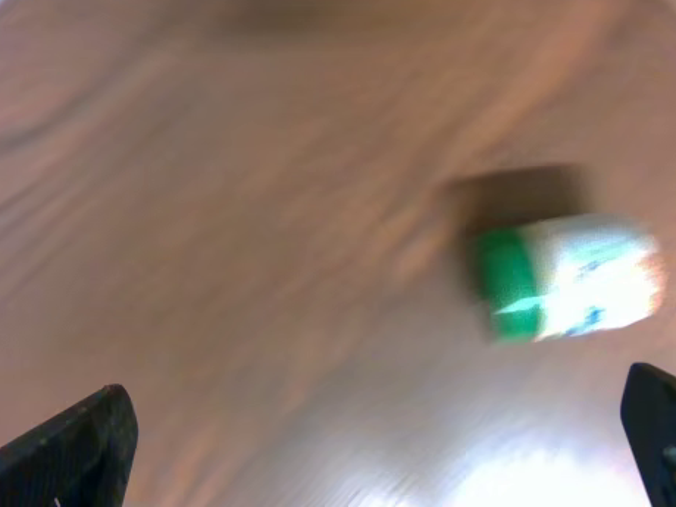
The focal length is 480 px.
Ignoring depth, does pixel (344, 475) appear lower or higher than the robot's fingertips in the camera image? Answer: In the camera image, pixel (344, 475) appears lower than the robot's fingertips.
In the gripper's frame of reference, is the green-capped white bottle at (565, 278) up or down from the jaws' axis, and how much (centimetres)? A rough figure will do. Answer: Move the gripper 5 cm down.
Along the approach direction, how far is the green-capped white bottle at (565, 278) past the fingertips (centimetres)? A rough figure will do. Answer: Still 15 cm.
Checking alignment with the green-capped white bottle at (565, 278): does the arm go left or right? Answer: Right for the green-capped white bottle at (565, 278).
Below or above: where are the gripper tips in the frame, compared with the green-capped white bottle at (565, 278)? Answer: The gripper tips appear below the green-capped white bottle at (565, 278) in the frame.
